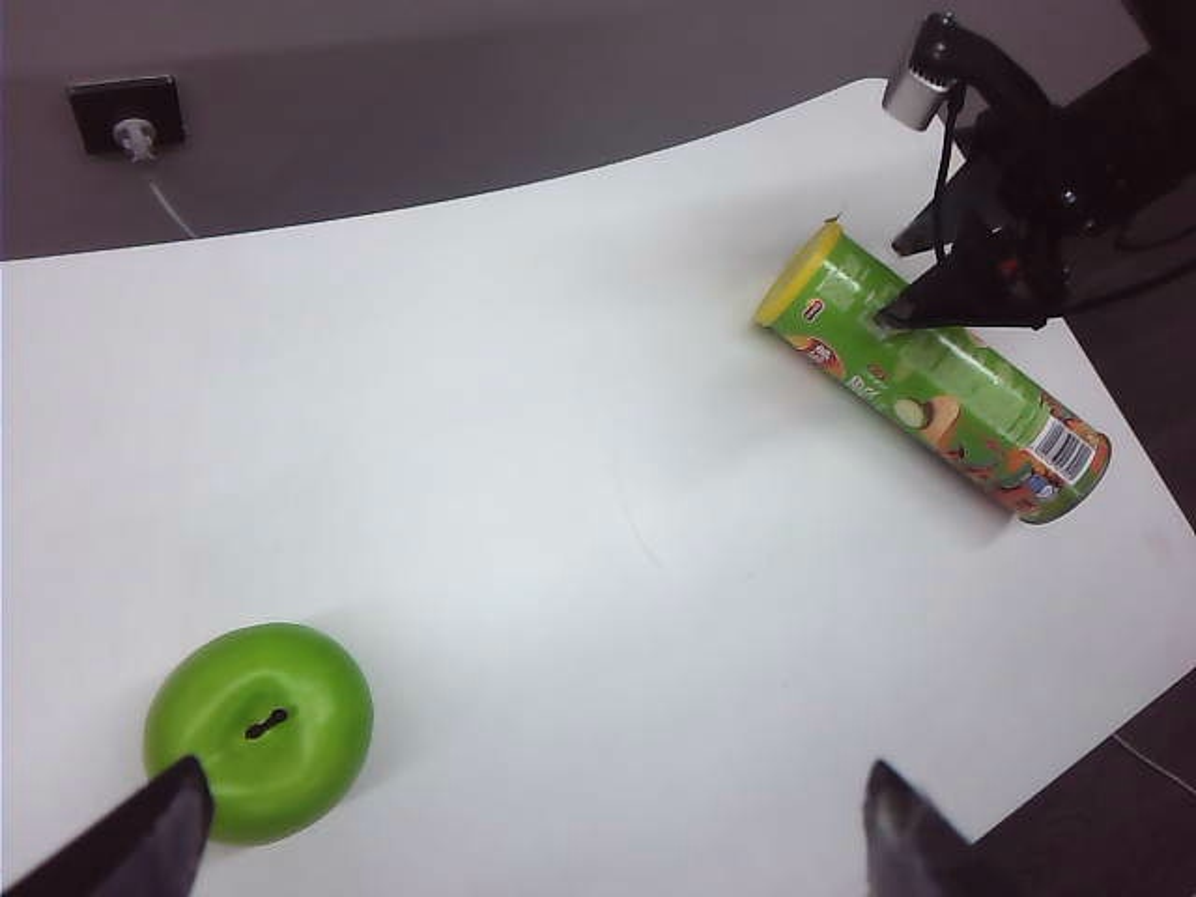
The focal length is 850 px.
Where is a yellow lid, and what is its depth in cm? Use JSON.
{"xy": [808, 260], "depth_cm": 47.1}
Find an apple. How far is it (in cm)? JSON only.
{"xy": [268, 705], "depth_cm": 30.9}
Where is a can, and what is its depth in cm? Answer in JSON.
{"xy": [937, 382], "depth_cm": 47.5}
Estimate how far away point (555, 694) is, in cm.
40.7
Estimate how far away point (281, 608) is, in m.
0.38
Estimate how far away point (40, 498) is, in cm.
36.8
